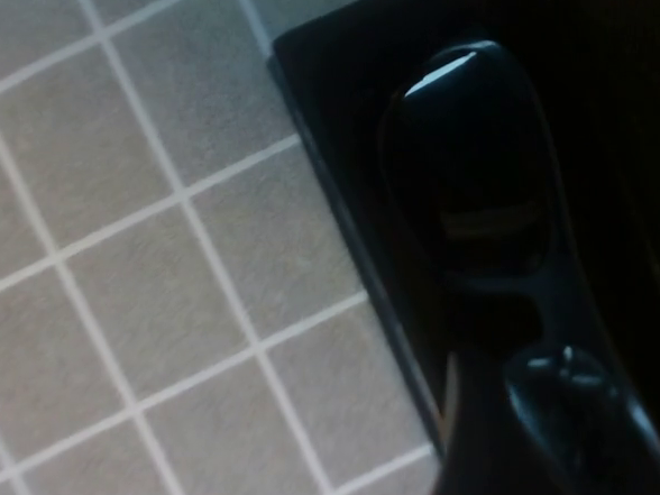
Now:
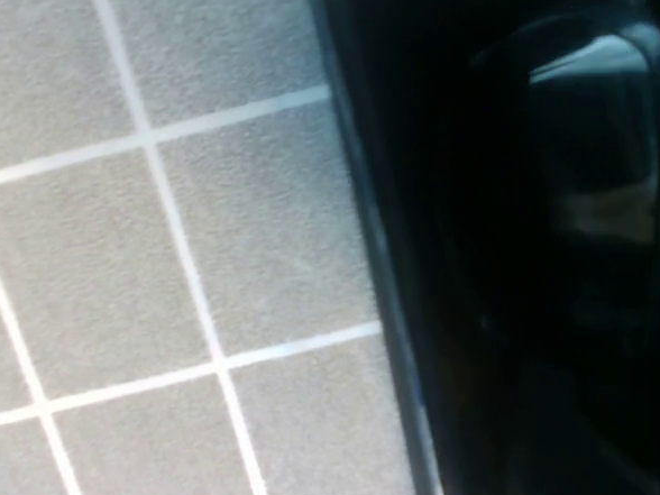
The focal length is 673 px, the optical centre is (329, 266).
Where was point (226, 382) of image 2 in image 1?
[264, 360]
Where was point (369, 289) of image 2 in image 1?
[353, 268]
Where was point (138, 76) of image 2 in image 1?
[171, 154]
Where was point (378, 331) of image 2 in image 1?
[366, 297]
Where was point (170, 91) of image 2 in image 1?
[192, 161]
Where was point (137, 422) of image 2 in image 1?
[205, 404]
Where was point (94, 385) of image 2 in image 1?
[170, 381]
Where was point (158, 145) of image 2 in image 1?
[191, 198]
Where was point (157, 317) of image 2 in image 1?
[207, 320]
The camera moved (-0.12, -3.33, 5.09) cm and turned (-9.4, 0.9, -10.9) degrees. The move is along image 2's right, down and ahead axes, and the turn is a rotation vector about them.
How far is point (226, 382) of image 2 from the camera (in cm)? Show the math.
In image 1: (264, 360)
Lens distortion: small
Corrected for the turn = (264, 360) rotated by (9.4, -0.9, 10.9) degrees = (248, 235)
Disparity in y = 235 - 382 = -147 px
Pixels from centre = 235 - 266 = -31 px
Depth = (focal length * move down - pixels from centre * move ahead) / disparity = (673 * (-3.33) - (-31) * 5.09) / (-147) = (-2241.09 - (-157.79)) / (-147) = -2083.3 / (-147) = 14.2 cm
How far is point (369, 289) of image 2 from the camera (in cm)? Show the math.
In image 1: (353, 268)
Lens distortion: small
Corrected for the turn = (353, 268) rotated by (9.4, -0.9, 10.9) degrees = (352, 161)
Disparity in y = 161 - 289 = -128 px
Pixels from centre = 161 - 266 = -105 px
Depth = (focal length * move down - pixels from centre * move ahead) / disparity = (673 * (-3.33) - (-105) * 5.09) / (-128) = (-2241.09 - (-534.45)) / (-128) = -1706.64 / (-128) = 13.3 cm
